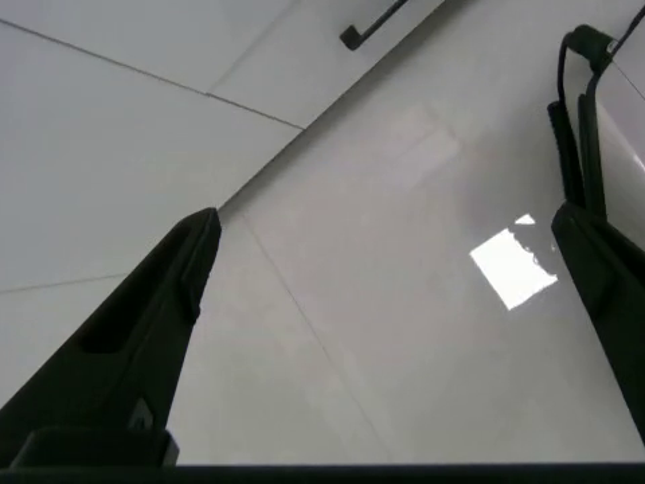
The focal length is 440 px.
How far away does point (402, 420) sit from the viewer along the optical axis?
730mm

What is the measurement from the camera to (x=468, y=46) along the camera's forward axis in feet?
2.100

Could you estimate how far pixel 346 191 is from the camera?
0.749m

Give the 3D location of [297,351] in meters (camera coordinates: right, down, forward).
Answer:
(-0.042, 0.200, 0.814)

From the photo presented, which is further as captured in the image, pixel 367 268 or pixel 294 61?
pixel 367 268

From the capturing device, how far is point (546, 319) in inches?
24.23

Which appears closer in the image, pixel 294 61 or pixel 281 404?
pixel 294 61

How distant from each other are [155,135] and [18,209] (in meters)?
0.149

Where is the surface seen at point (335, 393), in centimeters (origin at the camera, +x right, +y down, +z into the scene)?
(2.6, 26.7, 78.0)

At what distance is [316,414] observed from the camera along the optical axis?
802 millimetres

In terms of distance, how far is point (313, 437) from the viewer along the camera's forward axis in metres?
0.806

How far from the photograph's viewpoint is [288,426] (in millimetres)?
833

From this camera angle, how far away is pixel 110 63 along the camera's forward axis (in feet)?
1.191

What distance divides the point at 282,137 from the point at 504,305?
1.309 ft

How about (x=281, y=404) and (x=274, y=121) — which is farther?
(x=281, y=404)

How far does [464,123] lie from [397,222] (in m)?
0.183

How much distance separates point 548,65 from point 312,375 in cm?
62.5

